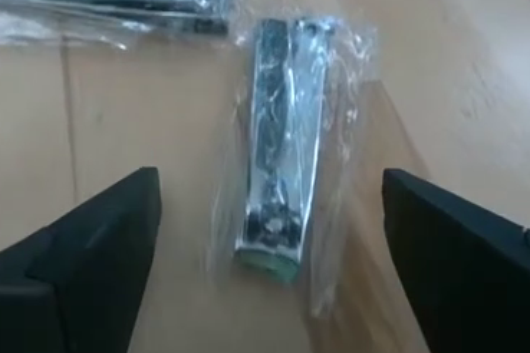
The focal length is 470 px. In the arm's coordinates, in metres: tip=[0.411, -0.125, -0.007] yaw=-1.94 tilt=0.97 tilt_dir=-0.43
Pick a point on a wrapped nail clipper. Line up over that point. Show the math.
Wrapped nail clipper: at (285, 139)
Spot straight below the gripper: (277, 190)
Offset right in the image ≈ 0.003 m
Offset up in the image ≈ 0.013 m
Image right, in the arm's axes = (cos(yaw), sin(yaw)) = (cos(-1.94), sin(-1.94)) = (-0.361, -0.933)
Image up, in the arm's axes = (-sin(yaw), cos(yaw)) = (0.933, -0.361)
Move = offset right × image right + offset up × image up = 0.003 × (-0.361, -0.933) + 0.013 × (0.933, -0.361) = (0.011, -0.007) m
Goal = tip + move = (0.411, -0.125) + (0.011, -0.007) = (0.422, -0.132) m
Length of the move = √(0.011² + (-0.007)²) = 0.013 m
Lined up before the move (within 0.02 m)? 0.013 < 0.02, so yes
